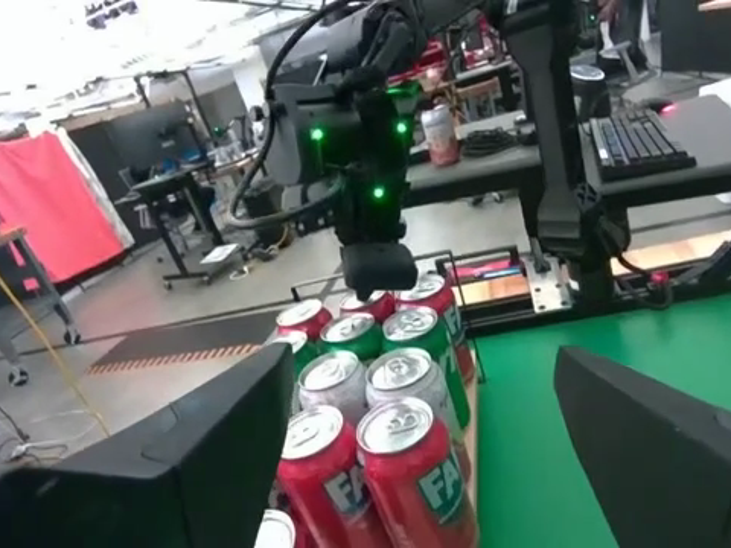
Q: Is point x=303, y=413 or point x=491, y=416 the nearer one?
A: Point x=303, y=413.
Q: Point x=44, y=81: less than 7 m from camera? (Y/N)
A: Y.
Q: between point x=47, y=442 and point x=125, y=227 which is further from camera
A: Point x=125, y=227.
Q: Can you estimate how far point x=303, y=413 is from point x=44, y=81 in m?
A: 5.72 m.
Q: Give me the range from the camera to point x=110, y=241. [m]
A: 5.28 m.
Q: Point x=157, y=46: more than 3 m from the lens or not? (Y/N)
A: Y.
